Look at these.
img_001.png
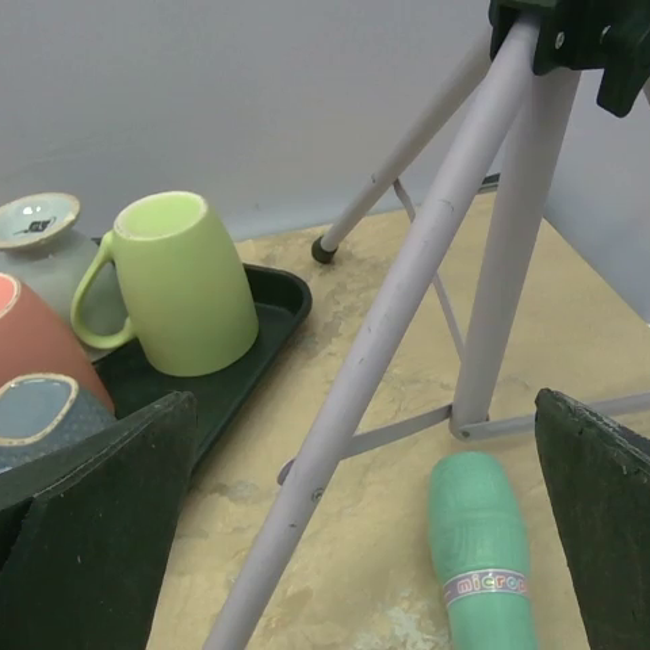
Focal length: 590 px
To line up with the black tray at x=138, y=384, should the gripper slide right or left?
left
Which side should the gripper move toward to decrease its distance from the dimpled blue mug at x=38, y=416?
left
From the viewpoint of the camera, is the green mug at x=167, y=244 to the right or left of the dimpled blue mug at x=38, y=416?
right
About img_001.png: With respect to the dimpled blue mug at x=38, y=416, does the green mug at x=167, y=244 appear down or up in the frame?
up
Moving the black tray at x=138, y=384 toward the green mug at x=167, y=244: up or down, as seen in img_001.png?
up
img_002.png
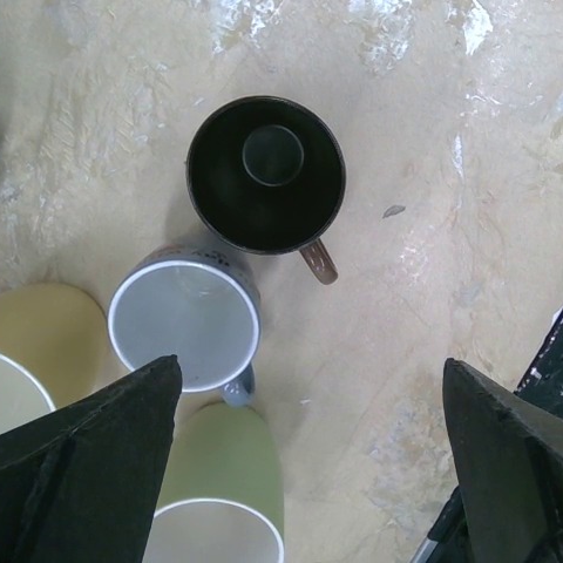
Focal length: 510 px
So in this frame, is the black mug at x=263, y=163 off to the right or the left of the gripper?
left
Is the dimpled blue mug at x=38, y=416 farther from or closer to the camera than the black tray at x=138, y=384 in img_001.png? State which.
closer
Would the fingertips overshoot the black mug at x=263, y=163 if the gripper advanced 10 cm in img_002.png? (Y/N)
N.
